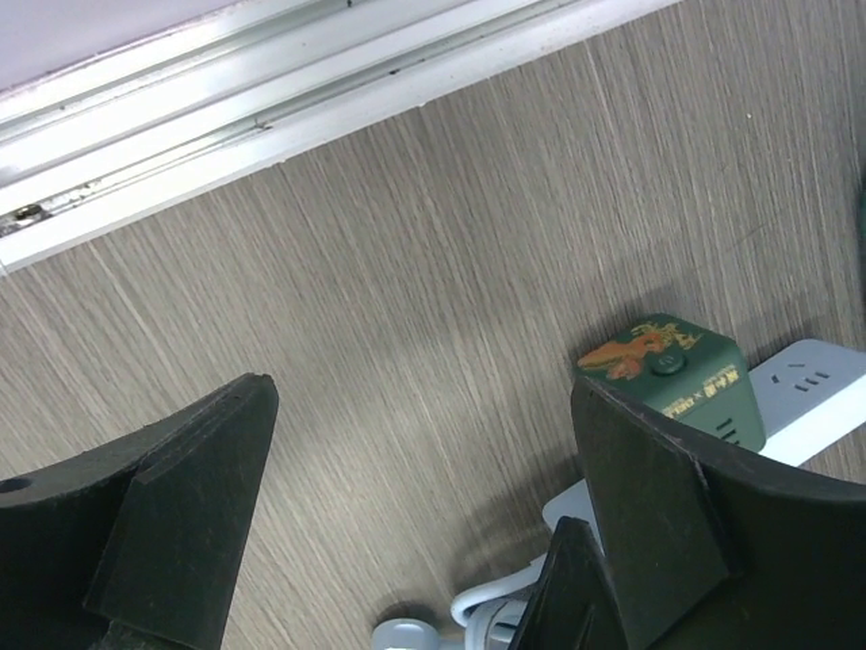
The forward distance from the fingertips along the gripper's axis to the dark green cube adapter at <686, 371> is 4 centimetres.
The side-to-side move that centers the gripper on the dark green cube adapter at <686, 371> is 11 centimetres to the right.
